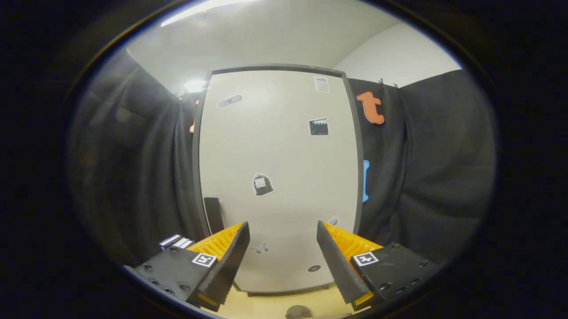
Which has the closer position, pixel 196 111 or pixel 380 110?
pixel 196 111

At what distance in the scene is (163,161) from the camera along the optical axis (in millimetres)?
635

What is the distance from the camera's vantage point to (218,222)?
0.744 feet

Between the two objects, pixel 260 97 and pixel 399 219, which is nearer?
pixel 260 97

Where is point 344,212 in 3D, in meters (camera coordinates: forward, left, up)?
(0.284, -0.123, -0.119)

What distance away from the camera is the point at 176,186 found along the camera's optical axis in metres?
0.683

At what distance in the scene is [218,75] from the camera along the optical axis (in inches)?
9.44

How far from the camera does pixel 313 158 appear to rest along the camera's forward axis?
0.896ft

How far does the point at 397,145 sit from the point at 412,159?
14.6 centimetres

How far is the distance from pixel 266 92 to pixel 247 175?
19.2 centimetres

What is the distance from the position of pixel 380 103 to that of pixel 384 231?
990 mm

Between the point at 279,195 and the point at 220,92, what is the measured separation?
0.886 ft

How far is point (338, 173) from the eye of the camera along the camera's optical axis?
0.920 feet

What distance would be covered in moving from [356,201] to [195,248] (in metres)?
0.308

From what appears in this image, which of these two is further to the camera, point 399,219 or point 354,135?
point 399,219

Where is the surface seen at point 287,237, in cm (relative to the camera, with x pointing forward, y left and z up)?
(26.7, 0.1, -17.1)

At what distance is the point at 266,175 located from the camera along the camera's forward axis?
0.855ft

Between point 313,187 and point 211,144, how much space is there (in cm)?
21.6

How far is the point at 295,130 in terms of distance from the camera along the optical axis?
26.8cm

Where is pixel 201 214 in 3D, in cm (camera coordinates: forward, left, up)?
(23.2, 16.8, -11.0)

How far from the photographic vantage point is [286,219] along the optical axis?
0.267 meters
